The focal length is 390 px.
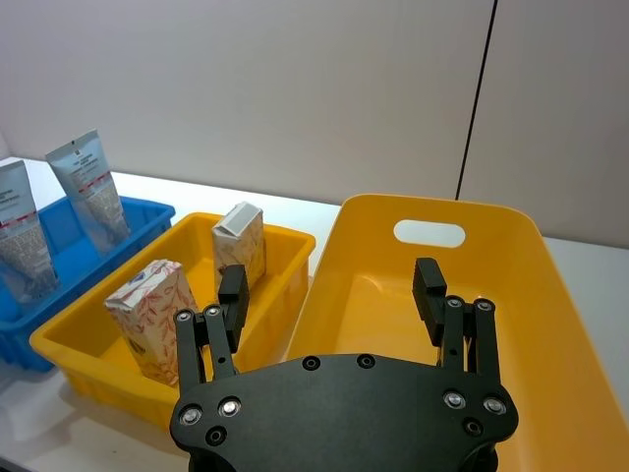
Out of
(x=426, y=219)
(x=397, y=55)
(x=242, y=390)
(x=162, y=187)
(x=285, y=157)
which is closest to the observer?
(x=242, y=390)

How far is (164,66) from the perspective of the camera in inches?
25.40

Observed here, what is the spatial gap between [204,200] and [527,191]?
52.9 cm

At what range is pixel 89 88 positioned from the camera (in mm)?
715

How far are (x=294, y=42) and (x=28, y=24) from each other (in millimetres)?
501

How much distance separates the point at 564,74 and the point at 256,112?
0.436 meters

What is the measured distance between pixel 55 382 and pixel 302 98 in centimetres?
48.0

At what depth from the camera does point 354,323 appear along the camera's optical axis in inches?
17.37

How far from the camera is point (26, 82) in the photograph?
0.756 metres

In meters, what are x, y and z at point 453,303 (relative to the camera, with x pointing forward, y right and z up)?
(0.156, 0.056, -0.028)

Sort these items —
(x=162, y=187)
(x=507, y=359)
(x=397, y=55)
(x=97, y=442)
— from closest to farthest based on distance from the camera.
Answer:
(x=97, y=442) < (x=507, y=359) < (x=397, y=55) < (x=162, y=187)

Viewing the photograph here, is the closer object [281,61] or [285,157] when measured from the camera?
[281,61]

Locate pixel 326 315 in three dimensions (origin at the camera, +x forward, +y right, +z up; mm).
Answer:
(407, 12, -84)

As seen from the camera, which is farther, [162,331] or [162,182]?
[162,182]

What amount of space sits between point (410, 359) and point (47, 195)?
715 millimetres

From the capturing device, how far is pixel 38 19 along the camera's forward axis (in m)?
0.664

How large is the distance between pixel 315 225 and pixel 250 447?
0.529m

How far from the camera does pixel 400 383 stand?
0.113 m

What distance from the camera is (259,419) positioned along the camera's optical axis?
10.6 cm

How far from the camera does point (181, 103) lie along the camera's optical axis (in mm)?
676

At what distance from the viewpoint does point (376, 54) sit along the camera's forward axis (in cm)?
52.4

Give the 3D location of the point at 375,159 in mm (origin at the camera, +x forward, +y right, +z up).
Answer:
(613, 95, 119)

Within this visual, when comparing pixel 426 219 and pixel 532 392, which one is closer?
pixel 532 392
